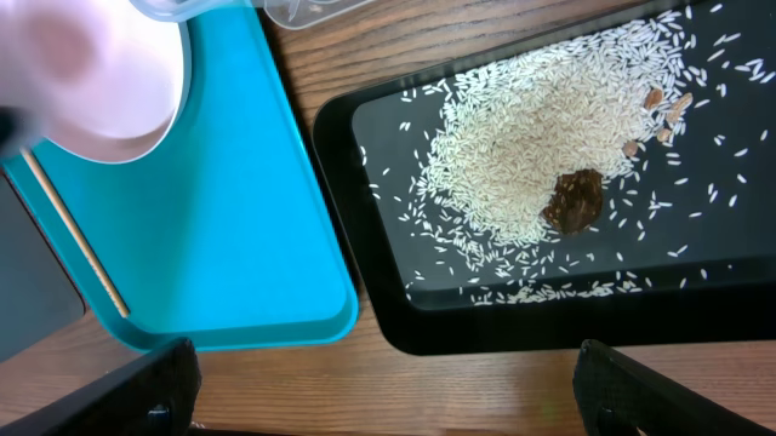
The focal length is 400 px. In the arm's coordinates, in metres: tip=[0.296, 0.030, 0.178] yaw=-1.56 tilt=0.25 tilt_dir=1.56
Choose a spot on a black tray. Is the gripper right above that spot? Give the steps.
Black tray: at (720, 309)
Spot straight below the gripper: (455, 158)
Error right in the picture ≈ 0.168 m
Error up in the picture ≈ -0.080 m
Picture right, in the arm's axes = (cos(yaw), sin(yaw)) = (cos(-1.56), sin(-1.56)) = (0.011, -1.000)
Picture up, in the arm's axes = (-sin(yaw), cos(yaw)) = (1.000, 0.011)
Move = error right × picture right + error up × picture up = 0.168 × (0.011, -1.000) + (-0.080) × (1.000, 0.011) = (-0.078, -0.169) m
Target = tip + move = (0.296, 0.030) + (-0.078, -0.169) = (0.218, -0.139) m
Length of the move = √((-0.078)² + (-0.169)²) = 0.186 m
Lined up (within 0.02 m)? 0.186 ≥ 0.02, so no
